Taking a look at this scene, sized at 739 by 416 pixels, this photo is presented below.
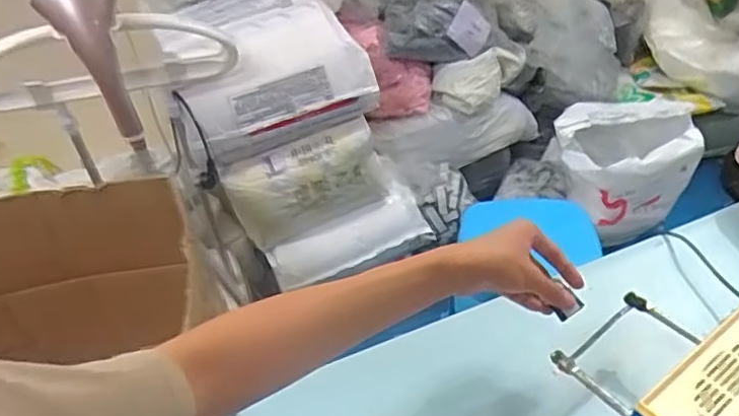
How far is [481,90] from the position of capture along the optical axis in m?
1.562

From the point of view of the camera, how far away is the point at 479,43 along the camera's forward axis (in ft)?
5.228

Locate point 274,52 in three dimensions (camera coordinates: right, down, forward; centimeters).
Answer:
(-18.1, -30.3, 128.8)

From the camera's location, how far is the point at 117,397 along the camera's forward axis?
1.238ft

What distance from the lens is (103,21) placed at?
44.32 inches

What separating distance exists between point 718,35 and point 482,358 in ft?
5.274

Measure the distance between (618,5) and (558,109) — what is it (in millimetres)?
348

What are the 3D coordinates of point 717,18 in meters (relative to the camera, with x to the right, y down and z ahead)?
(1.102, -0.596, 1.957)

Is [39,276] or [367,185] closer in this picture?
[39,276]

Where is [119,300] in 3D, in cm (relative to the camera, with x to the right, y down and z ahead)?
(-48.3, 18.4, 127.4)

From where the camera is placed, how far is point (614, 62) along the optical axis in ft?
6.010

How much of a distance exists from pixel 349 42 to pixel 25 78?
586mm

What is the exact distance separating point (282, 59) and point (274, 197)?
11.02 inches

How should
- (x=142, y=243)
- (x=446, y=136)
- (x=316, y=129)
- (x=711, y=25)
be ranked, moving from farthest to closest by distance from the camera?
1. (x=711, y=25)
2. (x=446, y=136)
3. (x=316, y=129)
4. (x=142, y=243)

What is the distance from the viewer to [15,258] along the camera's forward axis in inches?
47.28

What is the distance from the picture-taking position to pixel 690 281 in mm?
748

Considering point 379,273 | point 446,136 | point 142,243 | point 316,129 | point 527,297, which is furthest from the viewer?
point 446,136

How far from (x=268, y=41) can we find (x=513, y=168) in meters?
0.723

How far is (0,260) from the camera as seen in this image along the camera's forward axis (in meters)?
1.201

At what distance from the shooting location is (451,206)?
1.545 meters

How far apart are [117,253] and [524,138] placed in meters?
1.115

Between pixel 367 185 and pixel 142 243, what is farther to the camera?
pixel 367 185

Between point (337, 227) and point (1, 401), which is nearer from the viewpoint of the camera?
point (1, 401)
